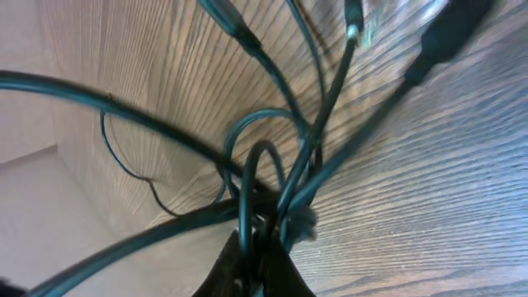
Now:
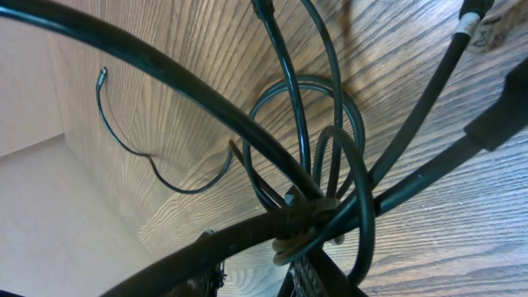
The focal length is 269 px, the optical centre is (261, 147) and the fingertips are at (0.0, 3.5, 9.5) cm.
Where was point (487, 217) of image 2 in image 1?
[445, 245]
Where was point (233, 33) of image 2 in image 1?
[223, 68]
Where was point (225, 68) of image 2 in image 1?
[216, 97]
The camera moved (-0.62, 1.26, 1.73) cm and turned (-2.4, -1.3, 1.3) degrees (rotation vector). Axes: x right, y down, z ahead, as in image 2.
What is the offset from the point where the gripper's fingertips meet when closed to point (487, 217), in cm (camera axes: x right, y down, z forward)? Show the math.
Same point in image 1: (445, 245)
Lens distortion: small
With the camera's turn undone = (445, 245) rotated by (2.4, 1.3, -1.3) degrees = (453, 230)
Shift in x = 453 - 487 = -34 px
Pixels from centre = 453 - 261 = 192 px
Depth = (focal length * move right - pixels from centre * move ahead) / shift = (269 * (-0.62) - 192 * 1.73) / (-34) = (-166.78 - 332.16) / (-34) = -498.94 / (-34) = 14.7 cm
Right of the camera ≈ 12.5 cm
Down from the camera ≈ 3.9 cm
From the fingertips = (right, down, depth) - fingertips = (12.5, 3.9, 14.7) - (0.0, 3.5, 9.5) = (12.5, 0.4, 5.2) cm
Between the fingers? no
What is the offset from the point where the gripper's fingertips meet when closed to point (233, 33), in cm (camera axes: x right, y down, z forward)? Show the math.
Same point in image 1: (223, 68)
Lens distortion: small
With the camera's turn undone = (223, 68) rotated by (2.4, 1.3, -1.3) degrees = (227, 57)
Shift in y = 57 - 33 = 24 px
Pixels from centre = 57 - 147 = -90 px
Depth = (focal length * move down - pixels from centre * move ahead) / shift = (269 * 1.26 - (-90) * 1.73) / 24 = (338.94 - (-155.7)) / 24 = 494.64 / 24 = 20.6 cm
Right of the camera = (x - centre x) * depth / focal length = (233 - 261) * 20.6 / 269 = -2.1 cm
Down from the camera = (y - centre y) * depth / focal length = (33 - 147) * 20.6 / 269 = -8.7 cm
From the fingertips = (right, down, depth) - fingertips = (-2.1, -8.7, 20.6) - (0.0, 3.5, 9.5) = (-2.1, -12.2, 11.1) cm
Between the fingers? no
